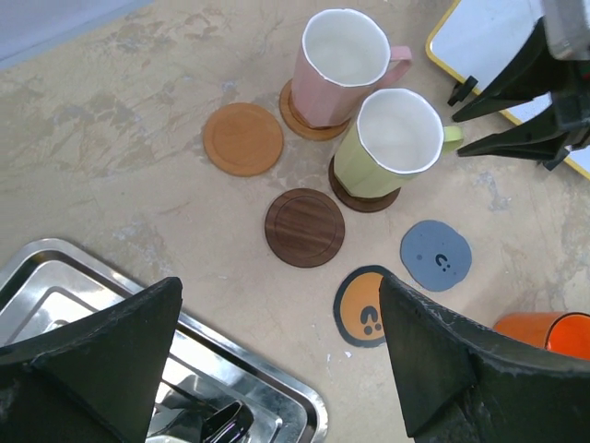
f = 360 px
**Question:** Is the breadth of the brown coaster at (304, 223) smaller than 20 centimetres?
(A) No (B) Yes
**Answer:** B

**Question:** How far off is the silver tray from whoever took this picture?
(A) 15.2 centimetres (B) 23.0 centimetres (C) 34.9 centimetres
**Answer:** C

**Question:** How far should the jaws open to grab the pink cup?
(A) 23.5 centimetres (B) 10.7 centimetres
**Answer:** B

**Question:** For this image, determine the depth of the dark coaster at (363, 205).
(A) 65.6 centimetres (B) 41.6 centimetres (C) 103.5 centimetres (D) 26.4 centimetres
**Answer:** B

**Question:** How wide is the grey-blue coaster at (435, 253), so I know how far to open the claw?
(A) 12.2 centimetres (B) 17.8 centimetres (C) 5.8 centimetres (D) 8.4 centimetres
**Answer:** D

